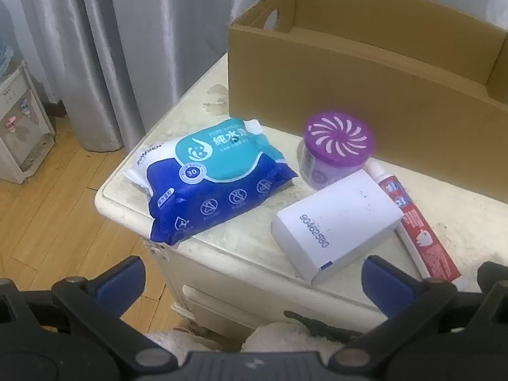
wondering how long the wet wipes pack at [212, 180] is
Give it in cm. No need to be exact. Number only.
13
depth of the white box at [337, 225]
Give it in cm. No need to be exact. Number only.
28
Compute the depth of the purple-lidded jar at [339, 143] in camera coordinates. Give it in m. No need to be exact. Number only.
0.32
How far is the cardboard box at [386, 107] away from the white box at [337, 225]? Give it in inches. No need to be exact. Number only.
5
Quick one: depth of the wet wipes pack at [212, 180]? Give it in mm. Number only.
281
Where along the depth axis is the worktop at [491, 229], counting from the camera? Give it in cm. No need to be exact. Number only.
32
